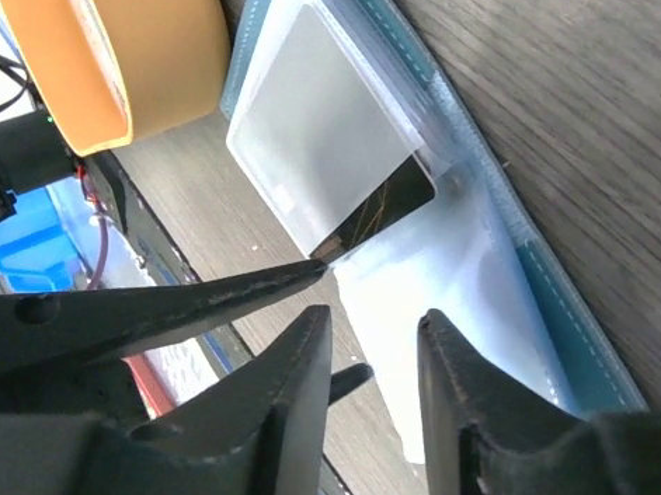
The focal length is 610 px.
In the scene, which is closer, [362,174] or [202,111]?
[362,174]

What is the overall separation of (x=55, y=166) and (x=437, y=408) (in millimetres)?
515

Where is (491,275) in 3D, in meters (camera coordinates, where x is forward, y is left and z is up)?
(0.144, -0.039, -0.007)

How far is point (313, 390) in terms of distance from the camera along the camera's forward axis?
111 millimetres

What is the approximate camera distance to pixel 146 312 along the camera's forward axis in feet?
0.533

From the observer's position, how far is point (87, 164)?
0.540 m

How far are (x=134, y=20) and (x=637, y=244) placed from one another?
0.157m

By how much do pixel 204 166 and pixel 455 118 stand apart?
19.7 centimetres

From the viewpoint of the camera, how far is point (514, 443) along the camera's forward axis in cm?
6.7

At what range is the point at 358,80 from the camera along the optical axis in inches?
5.83

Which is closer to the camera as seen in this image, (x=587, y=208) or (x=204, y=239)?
(x=587, y=208)

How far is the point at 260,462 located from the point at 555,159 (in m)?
0.086

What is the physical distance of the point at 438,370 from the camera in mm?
101

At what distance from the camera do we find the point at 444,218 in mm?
152

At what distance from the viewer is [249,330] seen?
14.84 inches

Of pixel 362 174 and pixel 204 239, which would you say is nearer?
pixel 362 174

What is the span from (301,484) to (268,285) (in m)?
0.087

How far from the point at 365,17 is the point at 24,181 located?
1.531 feet

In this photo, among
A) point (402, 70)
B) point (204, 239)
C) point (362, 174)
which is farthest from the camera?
point (204, 239)

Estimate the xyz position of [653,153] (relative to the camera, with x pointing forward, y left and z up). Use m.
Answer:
(0.100, -0.056, 0.016)

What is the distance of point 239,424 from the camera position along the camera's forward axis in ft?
0.256

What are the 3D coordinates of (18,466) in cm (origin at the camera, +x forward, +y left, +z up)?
(3.4, 1.6, -1.2)

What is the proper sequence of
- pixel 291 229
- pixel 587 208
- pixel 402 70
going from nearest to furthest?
pixel 587 208, pixel 402 70, pixel 291 229
